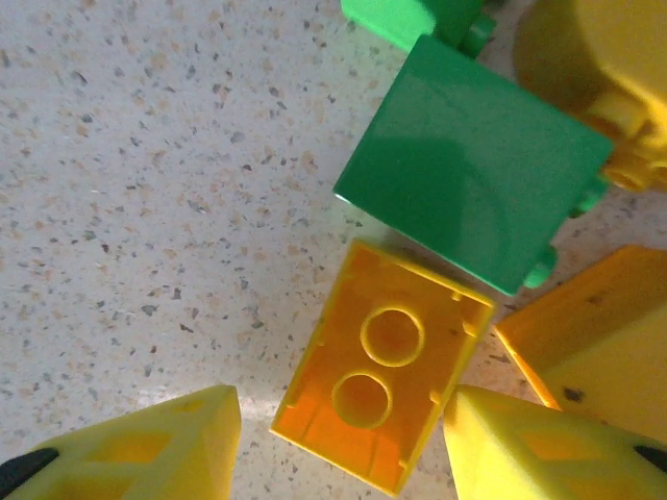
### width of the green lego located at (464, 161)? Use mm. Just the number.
38

